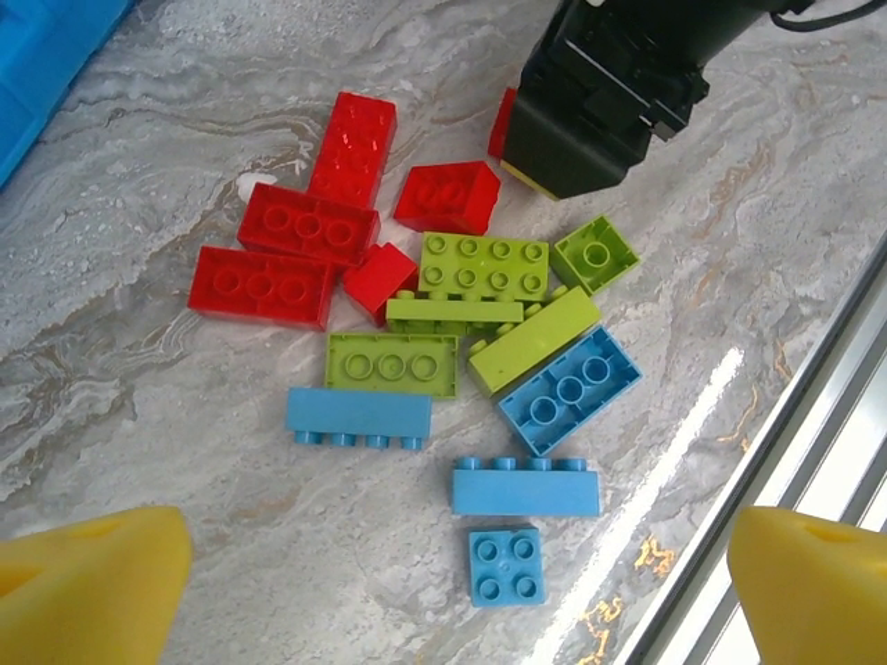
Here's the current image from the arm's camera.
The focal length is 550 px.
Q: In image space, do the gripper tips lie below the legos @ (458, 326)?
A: Yes.
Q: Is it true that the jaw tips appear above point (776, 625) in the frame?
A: Yes.
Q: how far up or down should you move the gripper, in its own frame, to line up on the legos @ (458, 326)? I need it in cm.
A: 4.3 cm down.
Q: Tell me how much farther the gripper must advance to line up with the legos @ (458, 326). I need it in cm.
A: 17.9 cm.
